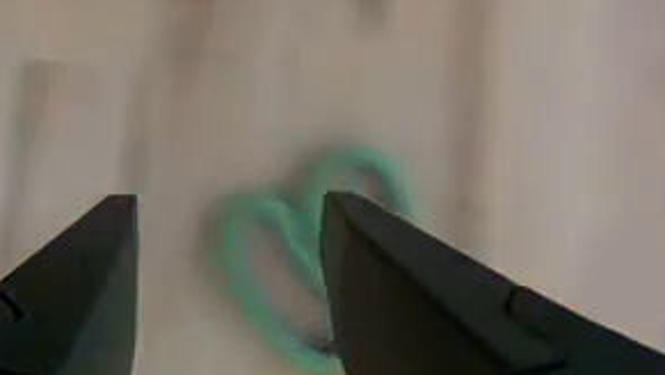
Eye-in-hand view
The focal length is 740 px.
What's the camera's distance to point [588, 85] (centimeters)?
31.0 cm, roughly.
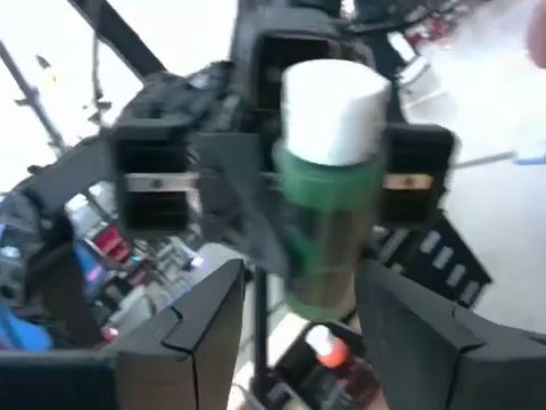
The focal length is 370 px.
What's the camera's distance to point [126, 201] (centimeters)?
19.4 cm, roughly.
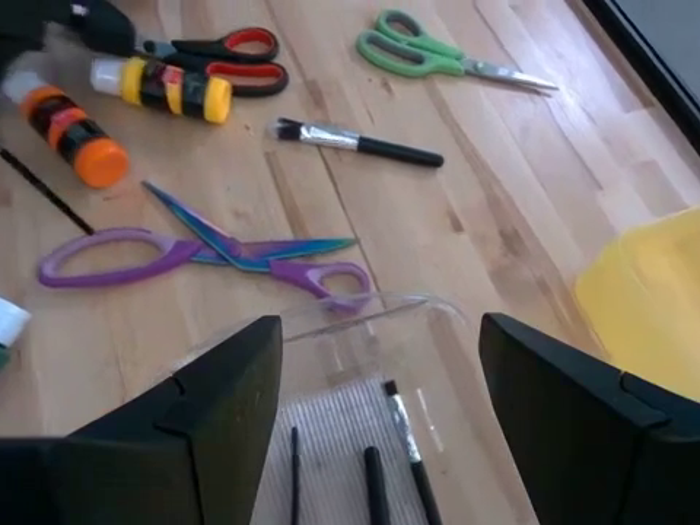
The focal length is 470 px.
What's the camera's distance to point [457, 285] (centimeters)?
35.6 cm, roughly.
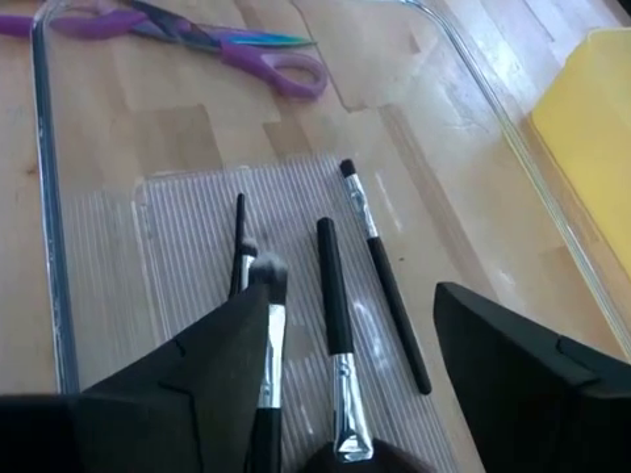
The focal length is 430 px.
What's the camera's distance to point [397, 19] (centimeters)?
33.5 cm, roughly.
